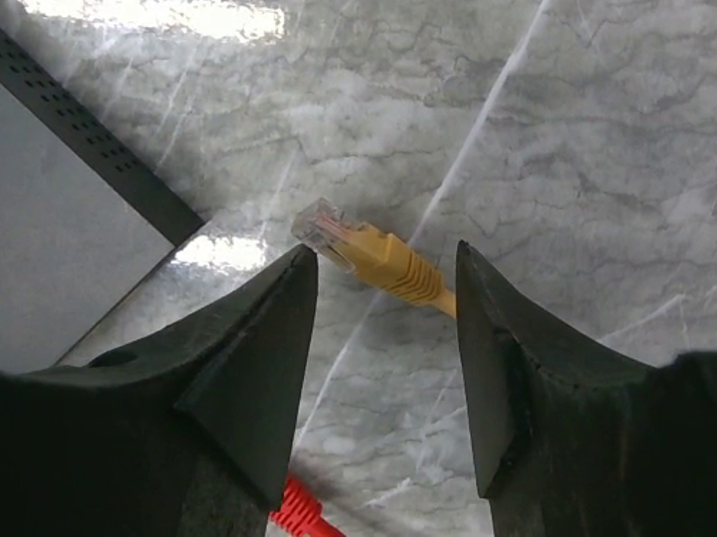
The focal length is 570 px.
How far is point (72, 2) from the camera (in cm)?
15.2
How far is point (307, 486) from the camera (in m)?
0.18
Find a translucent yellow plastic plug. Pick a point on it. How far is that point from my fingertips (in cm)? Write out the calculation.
Where the fingertips would meet: at (383, 260), depth: about 14.9 cm
Translucent yellow plastic plug: at (374, 257), depth: about 14.0 cm
Forward = object depth - fingertip depth = 14.0 - 14.9 = -0.9 cm
Right of the fingertips: about -0.2 cm
Down from the fingertips: about -0.2 cm
Straight-line distance = sqrt(forward^2 + right^2 + down^2) = sqrt((-0.9)^2 + (-0.2)^2 + (-0.2)^2) = 0.9 cm
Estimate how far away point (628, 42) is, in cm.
16.1
